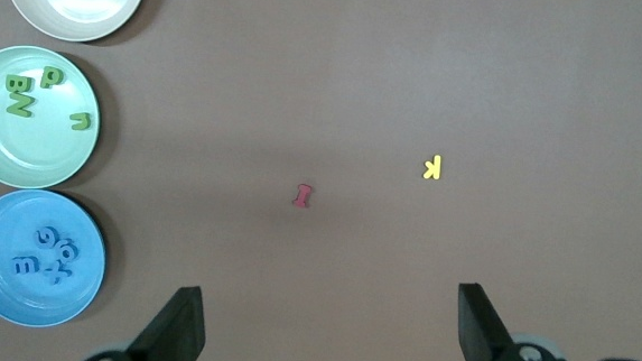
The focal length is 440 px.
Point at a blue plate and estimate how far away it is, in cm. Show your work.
Position in the image: (53, 248)
Opposite edges: (52, 193), (52, 324)
Apparent size = 324 - 193 = 131 px
Actual size ≈ 18.9 cm
Depth = focal length · actual size / apparent size = 440 · 18.9 / 131 = 63.5 cm
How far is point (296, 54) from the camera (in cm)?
60.9
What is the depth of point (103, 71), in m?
0.619
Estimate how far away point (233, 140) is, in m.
0.618
